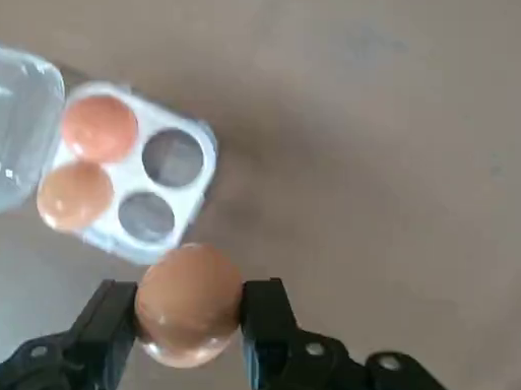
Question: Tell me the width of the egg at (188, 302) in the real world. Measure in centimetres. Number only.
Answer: 3.3

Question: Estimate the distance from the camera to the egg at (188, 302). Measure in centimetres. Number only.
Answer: 11.8

